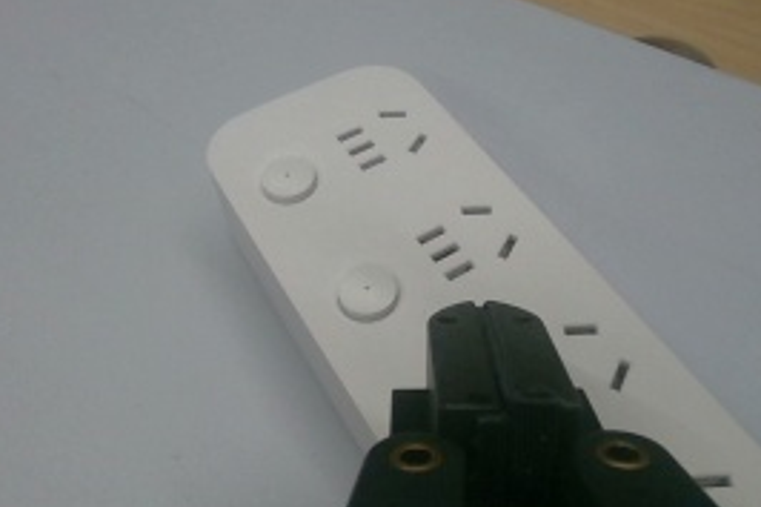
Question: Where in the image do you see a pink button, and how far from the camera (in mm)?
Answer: No pink button in view, so I can't say.

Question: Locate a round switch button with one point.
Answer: [367, 290]

